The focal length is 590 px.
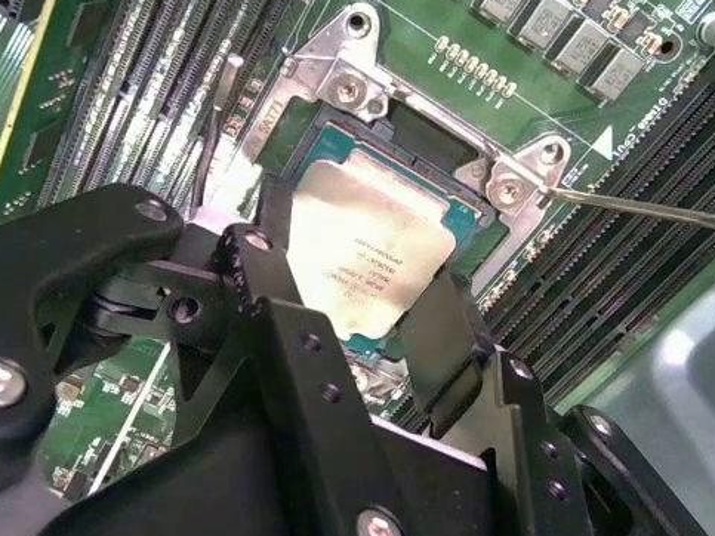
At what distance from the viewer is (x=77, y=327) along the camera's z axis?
97 millimetres

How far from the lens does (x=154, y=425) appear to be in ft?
0.628

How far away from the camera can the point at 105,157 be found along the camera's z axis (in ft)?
0.473

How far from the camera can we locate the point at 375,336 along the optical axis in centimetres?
16.6

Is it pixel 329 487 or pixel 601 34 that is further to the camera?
pixel 601 34

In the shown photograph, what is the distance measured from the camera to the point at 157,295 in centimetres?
10.1

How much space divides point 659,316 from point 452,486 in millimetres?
114

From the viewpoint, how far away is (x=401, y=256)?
0.153 metres

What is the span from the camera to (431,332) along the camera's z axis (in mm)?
141

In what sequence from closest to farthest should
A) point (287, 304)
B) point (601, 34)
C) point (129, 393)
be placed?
point (287, 304)
point (601, 34)
point (129, 393)

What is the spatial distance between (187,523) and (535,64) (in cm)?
12.3

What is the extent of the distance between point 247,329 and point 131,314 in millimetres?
24

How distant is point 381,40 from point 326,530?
11.0 cm

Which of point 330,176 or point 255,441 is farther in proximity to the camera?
point 330,176

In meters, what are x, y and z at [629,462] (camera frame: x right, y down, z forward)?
(0.049, 0.035, 0.107)

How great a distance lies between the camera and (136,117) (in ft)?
0.459

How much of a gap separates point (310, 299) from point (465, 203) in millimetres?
48

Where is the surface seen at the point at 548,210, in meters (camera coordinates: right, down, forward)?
(0.049, -0.015, 0.156)

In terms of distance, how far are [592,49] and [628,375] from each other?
3.82 inches

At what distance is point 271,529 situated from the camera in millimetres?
64

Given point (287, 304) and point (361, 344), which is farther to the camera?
point (361, 344)

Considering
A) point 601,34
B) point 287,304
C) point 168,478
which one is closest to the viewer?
point 168,478

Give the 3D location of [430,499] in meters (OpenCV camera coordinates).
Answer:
(0.010, 0.032, 0.080)
